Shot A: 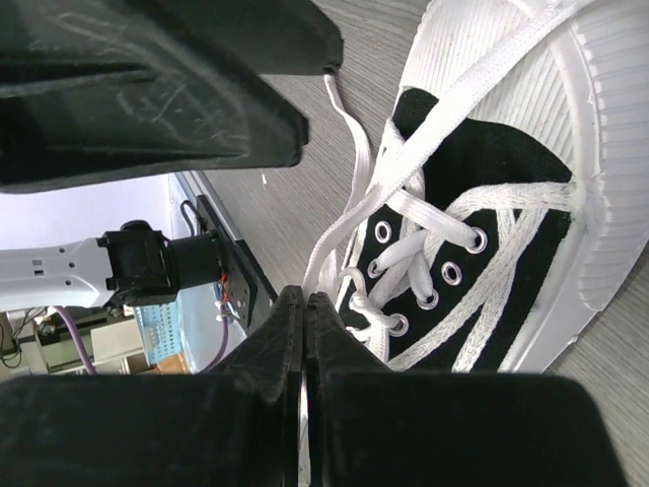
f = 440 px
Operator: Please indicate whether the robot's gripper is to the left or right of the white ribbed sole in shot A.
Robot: Left.
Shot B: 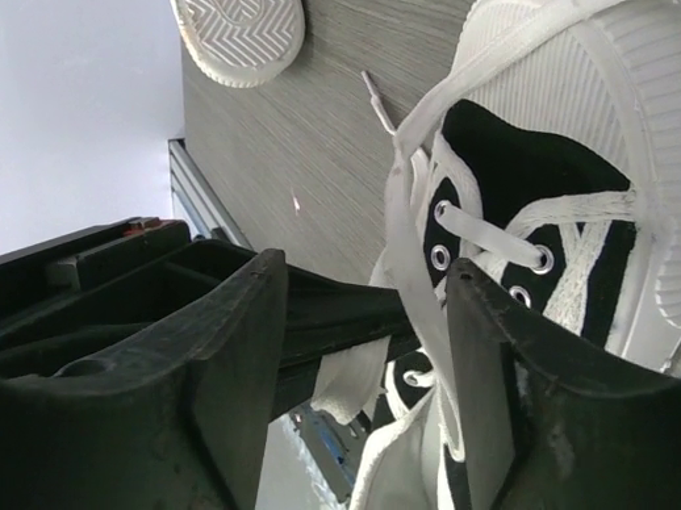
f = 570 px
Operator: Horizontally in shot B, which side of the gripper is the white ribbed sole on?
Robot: Right.
